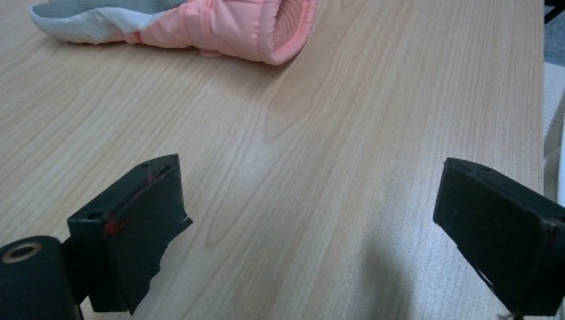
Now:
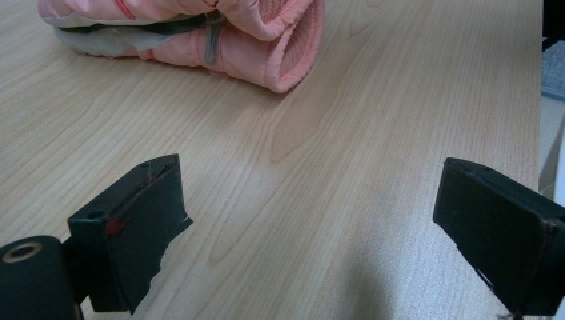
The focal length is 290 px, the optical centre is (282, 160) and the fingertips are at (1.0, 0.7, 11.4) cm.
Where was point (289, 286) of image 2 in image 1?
[289, 265]
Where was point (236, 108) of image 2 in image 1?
[227, 88]
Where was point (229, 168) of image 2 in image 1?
[222, 150]
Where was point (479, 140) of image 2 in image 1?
[480, 107]
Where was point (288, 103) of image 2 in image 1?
[281, 80]
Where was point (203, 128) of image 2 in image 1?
[193, 111]
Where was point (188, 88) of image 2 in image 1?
[177, 71]
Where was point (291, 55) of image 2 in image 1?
[284, 25]
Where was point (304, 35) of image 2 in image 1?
[296, 5]
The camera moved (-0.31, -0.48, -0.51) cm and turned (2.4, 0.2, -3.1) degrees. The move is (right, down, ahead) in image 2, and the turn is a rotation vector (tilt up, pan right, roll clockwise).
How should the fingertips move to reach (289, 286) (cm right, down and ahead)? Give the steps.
Same point in image 1: (289, 265)
Lens distortion: small
Corrected for the turn = (289, 265) rotated by (-2.4, -0.2, 3.1) degrees = (282, 279)
Disparity in x = 282 - 289 = -7 px, too small to triangulate
Depth ~ 12.1 cm
Right of the camera = (x - centre x) * depth / focal length = (289 - 282) * 12.1 / 290 = 0.3 cm
Down from the camera = (y - centre y) * depth / focal length = (286 - 160) * 12.1 / 290 = 5.3 cm
From the fingertips = (right, down, depth) - fingertips = (0.3, 5.3, 12.1) - (1.0, 0.7, 11.4) = (-0.7, 4.6, 0.7) cm
Between the fingers? no
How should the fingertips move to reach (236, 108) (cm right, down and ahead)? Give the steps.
Same point in image 1: (227, 88)
Lens distortion: small
Corrected for the turn = (227, 88) rotated by (-2.4, -0.2, 3.1) degrees = (230, 98)
Disparity in y = 98 - 108 = -10 px
Pixels from centre = 98 - 160 = -62 px
Depth = (focal length * move down - pixels from centre * move ahead) / disparity = (290 * (-0.48) - (-62) * (-0.51)) / (-10) = (-139.2 - 31.62) / (-10) = -170.82 / (-10) = 17.1 cm
Right of the camera = (x - centre x) * depth / focal length = (236 - 282) * 17.1 / 290 = -2.7 cm
Down from the camera = (y - centre y) * depth / focal length = (108 - 160) * 17.1 / 290 = -3.1 cm
From the fingertips = (right, down, depth) - fingertips = (-2.7, -3.1, 17.1) - (1.0, 0.7, 11.4) = (-3.7, -3.8, 5.7) cm
Between the fingers? no
